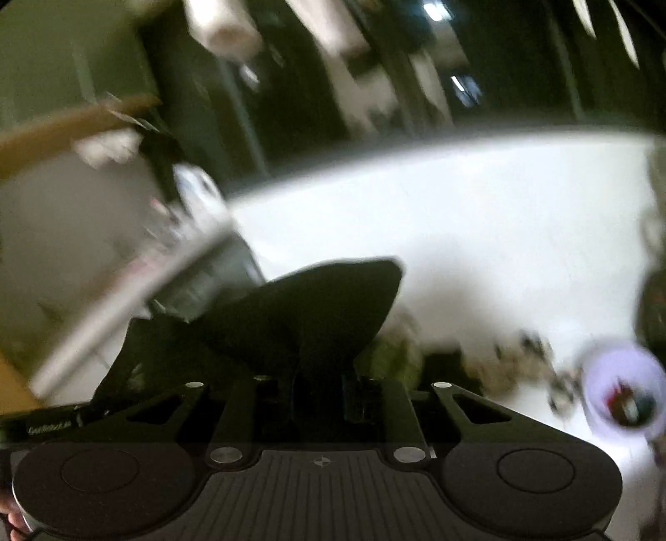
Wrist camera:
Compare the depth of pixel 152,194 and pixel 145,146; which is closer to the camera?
pixel 145,146
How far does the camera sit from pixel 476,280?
3.9 feet
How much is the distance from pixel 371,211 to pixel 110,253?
4.3 feet
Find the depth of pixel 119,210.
4.6 feet
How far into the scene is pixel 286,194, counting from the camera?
4.2 feet
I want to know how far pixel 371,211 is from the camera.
3.9 feet
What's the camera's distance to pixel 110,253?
4.4 feet
